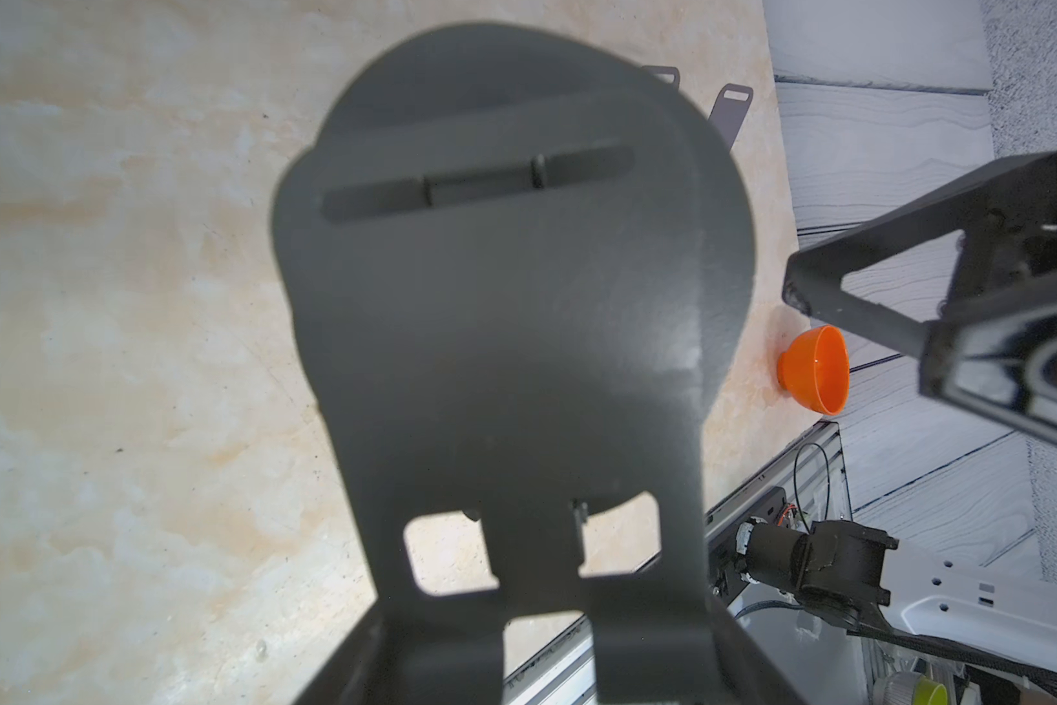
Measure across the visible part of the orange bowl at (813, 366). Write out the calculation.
Physical size ≈ 9.9 cm
Edge pixels: (777, 370), (849, 370)
Apparent size = 849 - 777 = 72 px
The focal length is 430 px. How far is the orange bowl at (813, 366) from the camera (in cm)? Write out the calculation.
Distance = focal length * physical size / apparent size = 430 * 9.9 / 72 = 59.1 cm
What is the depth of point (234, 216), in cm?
23.8
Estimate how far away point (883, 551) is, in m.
0.392
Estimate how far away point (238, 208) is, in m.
0.239
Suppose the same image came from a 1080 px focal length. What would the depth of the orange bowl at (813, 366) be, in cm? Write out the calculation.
Distance = focal length * physical size / apparent size = 1080 * 9.9 / 72 = 148.5 cm
